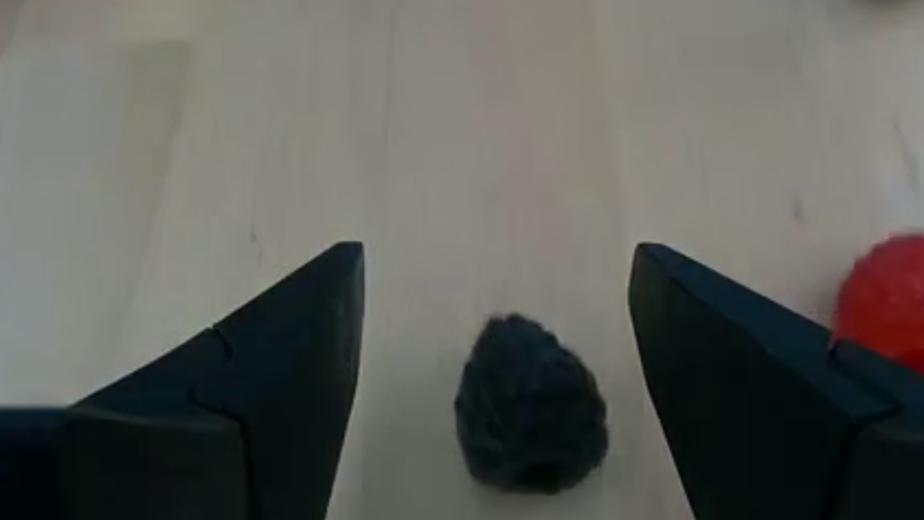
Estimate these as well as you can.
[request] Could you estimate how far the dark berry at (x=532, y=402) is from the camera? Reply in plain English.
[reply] The camera is separated from the dark berry at (x=532, y=402) by 0.111 m.
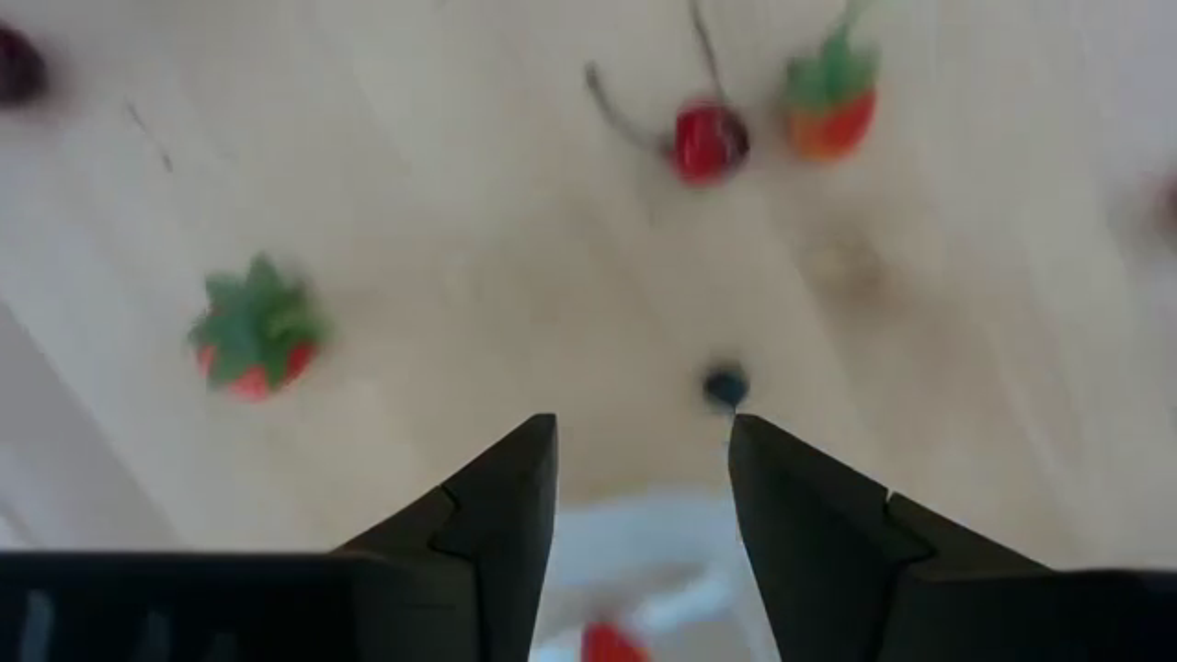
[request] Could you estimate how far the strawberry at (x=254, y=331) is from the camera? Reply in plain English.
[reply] The camera is separated from the strawberry at (x=254, y=331) by 0.173 m.
